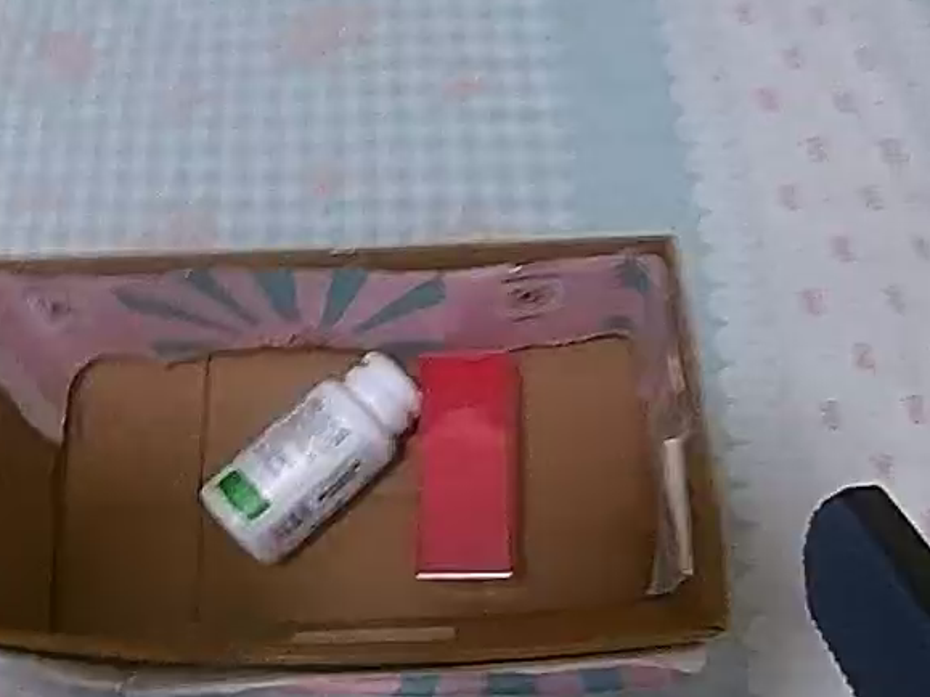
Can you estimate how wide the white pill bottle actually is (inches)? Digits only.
2.0
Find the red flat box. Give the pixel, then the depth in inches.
471,463, 17.0 inches
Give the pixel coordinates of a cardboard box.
13,500
